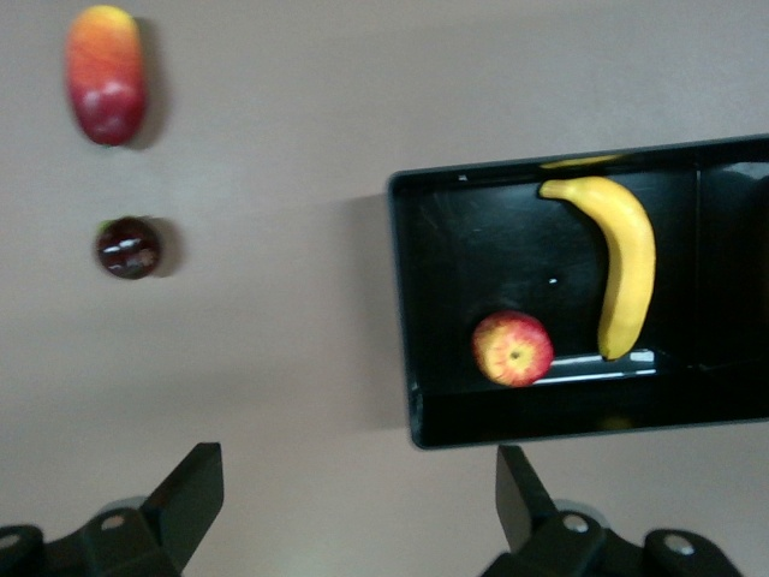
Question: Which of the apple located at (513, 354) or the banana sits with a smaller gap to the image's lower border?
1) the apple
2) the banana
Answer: 1

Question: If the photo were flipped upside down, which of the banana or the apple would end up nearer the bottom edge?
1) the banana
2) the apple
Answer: 1

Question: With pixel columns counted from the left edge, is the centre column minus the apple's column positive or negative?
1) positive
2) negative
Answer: 2

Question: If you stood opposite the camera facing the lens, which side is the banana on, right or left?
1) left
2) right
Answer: 1

